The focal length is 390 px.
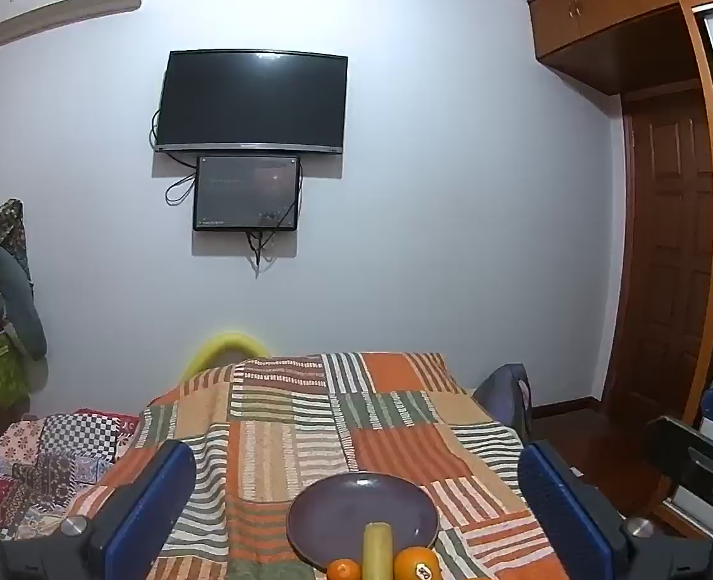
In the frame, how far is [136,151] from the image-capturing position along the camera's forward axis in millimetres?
1291

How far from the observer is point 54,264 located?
4.057 feet

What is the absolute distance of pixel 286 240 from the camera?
1.503 metres

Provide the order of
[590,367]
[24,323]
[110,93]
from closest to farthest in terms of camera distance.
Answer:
[24,323], [110,93], [590,367]

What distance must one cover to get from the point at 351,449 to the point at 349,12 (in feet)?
5.674

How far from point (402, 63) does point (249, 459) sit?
5.423ft

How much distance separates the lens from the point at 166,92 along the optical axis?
1.228m

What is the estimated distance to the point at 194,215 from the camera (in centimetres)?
132.4

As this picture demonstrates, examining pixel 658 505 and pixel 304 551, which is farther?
pixel 658 505

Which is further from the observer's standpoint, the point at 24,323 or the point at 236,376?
the point at 24,323

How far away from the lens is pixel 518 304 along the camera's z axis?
6.038 feet

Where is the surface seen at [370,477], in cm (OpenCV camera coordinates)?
(2.0, 27.0, 51.7)

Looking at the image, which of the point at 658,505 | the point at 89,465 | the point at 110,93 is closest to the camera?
the point at 89,465

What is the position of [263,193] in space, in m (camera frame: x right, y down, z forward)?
(-0.339, -0.359, 1.378)

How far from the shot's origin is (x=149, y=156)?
1310 mm

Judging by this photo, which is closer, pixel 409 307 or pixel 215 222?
pixel 215 222

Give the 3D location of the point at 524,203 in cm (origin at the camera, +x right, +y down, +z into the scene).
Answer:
(83.1, -44.4, 177.6)

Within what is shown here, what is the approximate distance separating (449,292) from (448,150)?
0.646 meters

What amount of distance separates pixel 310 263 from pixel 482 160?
3.046 feet

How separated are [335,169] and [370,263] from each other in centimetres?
41.2

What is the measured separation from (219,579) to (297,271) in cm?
127.3

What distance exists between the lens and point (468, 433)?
697 millimetres

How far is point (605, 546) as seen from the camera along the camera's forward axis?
5.8 centimetres
